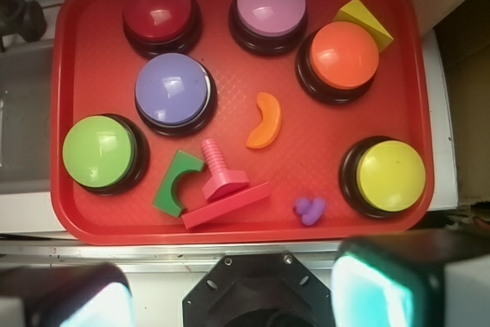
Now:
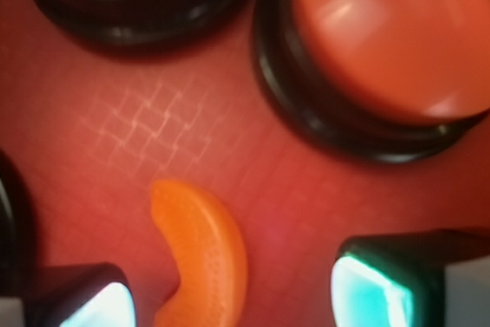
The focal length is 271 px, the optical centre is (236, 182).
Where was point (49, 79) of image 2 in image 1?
[233, 55]
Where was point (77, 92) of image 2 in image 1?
[241, 62]
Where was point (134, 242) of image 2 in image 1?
[251, 111]
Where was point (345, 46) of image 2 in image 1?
[324, 64]
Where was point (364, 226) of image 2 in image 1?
[324, 123]
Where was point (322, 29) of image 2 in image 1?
[319, 59]
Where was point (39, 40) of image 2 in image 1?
[231, 41]
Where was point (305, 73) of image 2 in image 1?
[314, 70]
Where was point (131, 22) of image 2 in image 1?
[267, 45]
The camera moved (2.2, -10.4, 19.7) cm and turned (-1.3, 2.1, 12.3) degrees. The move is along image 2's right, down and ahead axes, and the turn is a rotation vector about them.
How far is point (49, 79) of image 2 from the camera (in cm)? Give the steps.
In image 1: (233, 55)
Lens distortion: too large to triangulate
Estimated depth ≈ 9.2 cm
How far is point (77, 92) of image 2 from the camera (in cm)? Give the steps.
In image 1: (241, 62)
Lens distortion: too large to triangulate
Estimated depth ≈ 9.2 cm
